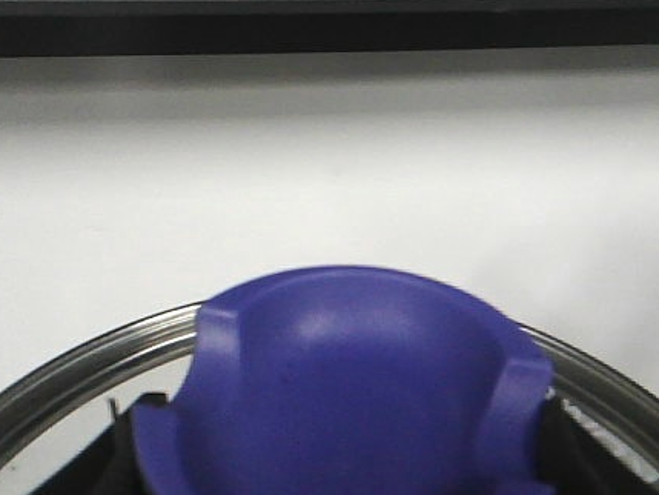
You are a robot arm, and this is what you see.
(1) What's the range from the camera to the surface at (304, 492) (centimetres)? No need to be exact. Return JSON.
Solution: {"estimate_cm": 11}
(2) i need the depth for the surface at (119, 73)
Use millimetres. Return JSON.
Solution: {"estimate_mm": 374}
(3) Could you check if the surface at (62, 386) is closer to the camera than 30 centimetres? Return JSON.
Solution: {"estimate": true}
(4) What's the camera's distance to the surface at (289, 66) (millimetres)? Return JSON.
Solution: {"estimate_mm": 384}
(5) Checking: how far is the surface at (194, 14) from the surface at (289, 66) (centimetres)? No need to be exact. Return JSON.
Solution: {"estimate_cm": 9}
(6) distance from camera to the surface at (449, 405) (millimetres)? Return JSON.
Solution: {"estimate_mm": 118}
